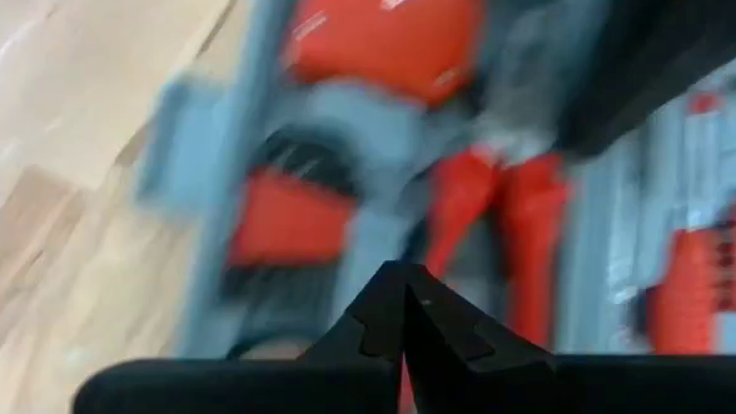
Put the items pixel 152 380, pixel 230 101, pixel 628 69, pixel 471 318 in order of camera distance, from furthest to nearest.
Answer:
pixel 230 101
pixel 628 69
pixel 471 318
pixel 152 380

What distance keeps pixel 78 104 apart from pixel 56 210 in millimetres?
39

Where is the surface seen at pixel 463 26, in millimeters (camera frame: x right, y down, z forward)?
(37, -71, 159)

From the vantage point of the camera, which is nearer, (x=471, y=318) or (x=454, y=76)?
(x=471, y=318)

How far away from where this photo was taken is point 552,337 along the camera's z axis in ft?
0.48

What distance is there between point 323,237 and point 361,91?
0.06 m

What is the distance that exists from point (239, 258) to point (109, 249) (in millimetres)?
45

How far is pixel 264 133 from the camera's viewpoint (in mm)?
151

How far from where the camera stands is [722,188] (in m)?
0.17

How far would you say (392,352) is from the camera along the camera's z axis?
60 millimetres

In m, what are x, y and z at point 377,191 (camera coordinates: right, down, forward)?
(0.003, -0.005, 0.150)

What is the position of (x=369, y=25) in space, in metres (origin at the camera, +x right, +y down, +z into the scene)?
(0.001, -0.069, 0.155)

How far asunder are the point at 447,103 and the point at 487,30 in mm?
35

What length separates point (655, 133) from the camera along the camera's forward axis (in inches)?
6.63

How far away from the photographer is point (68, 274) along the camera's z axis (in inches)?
5.44

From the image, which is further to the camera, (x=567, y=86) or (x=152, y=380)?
(x=567, y=86)

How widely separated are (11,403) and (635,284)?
0.23 metres

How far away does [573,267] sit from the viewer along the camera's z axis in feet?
0.51

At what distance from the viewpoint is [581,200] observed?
0.16 meters

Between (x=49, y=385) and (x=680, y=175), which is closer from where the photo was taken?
(x=49, y=385)

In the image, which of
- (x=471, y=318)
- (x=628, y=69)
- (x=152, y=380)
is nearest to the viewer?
(x=152, y=380)

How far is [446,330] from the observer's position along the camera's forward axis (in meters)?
0.07

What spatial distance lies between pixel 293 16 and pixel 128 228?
10.1 cm
